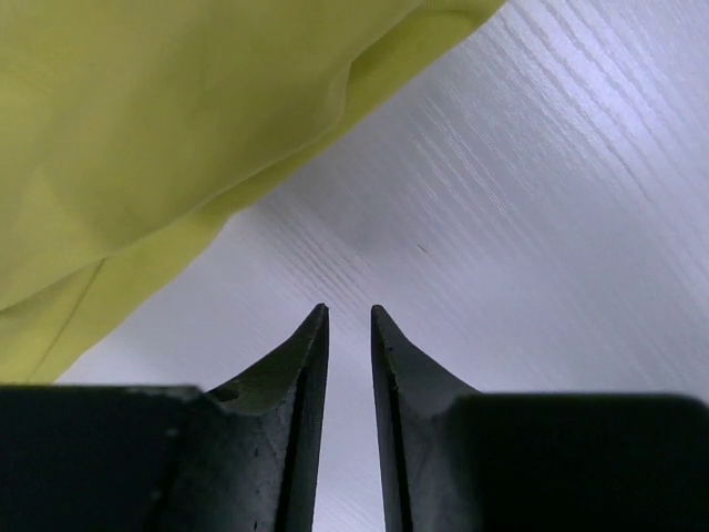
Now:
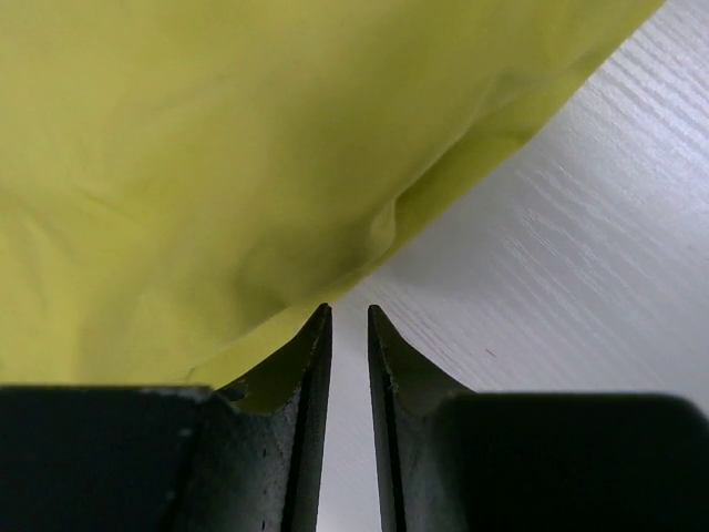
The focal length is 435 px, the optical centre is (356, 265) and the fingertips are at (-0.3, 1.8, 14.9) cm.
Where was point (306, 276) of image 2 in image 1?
[245, 152]
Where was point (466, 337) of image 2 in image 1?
[398, 232]
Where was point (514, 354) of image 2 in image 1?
[443, 249]
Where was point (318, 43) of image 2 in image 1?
out of view
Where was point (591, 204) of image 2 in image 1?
[531, 98]
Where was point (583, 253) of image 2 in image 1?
[517, 147]
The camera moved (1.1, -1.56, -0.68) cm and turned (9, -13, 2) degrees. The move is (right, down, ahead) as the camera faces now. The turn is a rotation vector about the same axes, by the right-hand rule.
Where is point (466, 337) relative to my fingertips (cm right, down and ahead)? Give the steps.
Match in image 1: (398, 232)
Lens distortion: small
Corrected for the turn = (398, 232) rotated by (-9, 13, -2) degrees = (502, 298)
Shift in y = 298 - 337 = -39 px
Pixels from centre = 298 - 265 = 33 px
Depth = (focal length × move down - pixels from centre × move ahead) / shift = (435 × (-1.56) - 33 × (-0.68)) / (-39) = (-678.6 - (-22.44)) / (-39) = -656.16 / (-39) = 16.8 cm
Right of the camera = (x - centre x) × depth / focal length = (466 - 356) × 16.8 / 435 = 4.2 cm
Down from the camera = (y - centre y) × depth / focal length = (337 - 265) × 16.8 / 435 = 2.8 cm
From the fingertips = (right, down, depth) - fingertips = (4.2, 2.8, 16.8) - (-0.3, 1.8, 14.9) = (4.5, 1.0, 1.9) cm
If I closed now, would that point be between the fingertips? no
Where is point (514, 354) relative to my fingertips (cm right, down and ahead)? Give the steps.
Match in image 1: (443, 249)
Lens distortion: small
Corrected for the turn = (443, 249) rotated by (-9, 13, -2) degrees = (554, 314)
Shift in x = 554 - 514 = 40 px
Pixels from centre = 554 - 356 = 198 px
Depth = (focal length × move right - pixels from centre × move ahead) / shift = (435 × 1.1 - 198 × (-0.68)) / 40 = (478.5 - (-134.64)) / 40 = 613.14 / 40 = 15.3 cm
Right of the camera = (x - centre x) × depth / focal length = (514 - 356) × 15.3 / 435 = 5.6 cm
Down from the camera = (y - centre y) × depth / focal length = (354 - 265) × 15.3 / 435 = 3.1 cm
From the fingertips = (right, down, depth) - fingertips = (5.6, 3.1, 15.3) - (-0.3, 1.8, 14.9) = (5.9, 1.3, 0.4) cm
If I closed now, would that point be between the fingertips? no
